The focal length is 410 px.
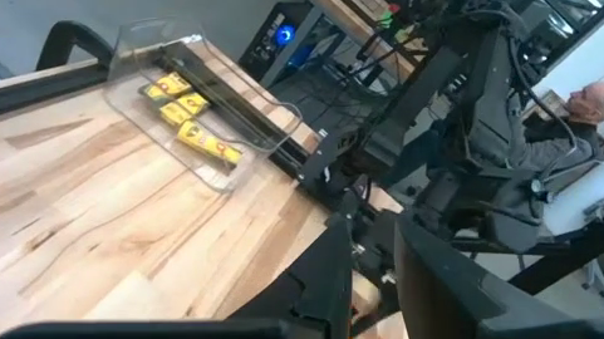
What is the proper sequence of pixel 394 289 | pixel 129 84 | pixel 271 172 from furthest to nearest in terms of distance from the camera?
pixel 271 172 > pixel 129 84 > pixel 394 289

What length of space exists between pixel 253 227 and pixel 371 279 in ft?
0.74

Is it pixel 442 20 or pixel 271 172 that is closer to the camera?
pixel 442 20

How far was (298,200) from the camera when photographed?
0.69 meters

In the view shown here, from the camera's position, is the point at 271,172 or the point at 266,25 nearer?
the point at 271,172

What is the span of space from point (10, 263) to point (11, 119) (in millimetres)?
185

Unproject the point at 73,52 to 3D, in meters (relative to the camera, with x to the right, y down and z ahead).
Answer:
(-0.332, -0.172, 0.623)

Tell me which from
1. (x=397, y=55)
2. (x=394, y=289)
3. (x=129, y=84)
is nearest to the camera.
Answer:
(x=394, y=289)

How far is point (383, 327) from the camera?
602 mm

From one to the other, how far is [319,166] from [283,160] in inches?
2.59

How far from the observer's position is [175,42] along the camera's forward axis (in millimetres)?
758

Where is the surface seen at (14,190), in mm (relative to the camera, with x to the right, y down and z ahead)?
(-288, 21, 435)

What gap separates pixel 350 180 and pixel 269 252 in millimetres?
215

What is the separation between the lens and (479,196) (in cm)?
38.2

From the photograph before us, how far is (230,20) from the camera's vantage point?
10.455 ft

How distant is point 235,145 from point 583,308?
12.648ft

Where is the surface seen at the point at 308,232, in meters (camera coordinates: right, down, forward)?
(0.012, 0.101, 0.653)

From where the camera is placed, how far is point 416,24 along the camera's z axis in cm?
207.2

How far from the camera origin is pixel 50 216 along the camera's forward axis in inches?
17.20

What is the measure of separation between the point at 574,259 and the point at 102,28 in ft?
7.75

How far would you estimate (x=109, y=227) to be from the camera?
18.36 inches

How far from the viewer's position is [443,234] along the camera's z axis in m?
0.42
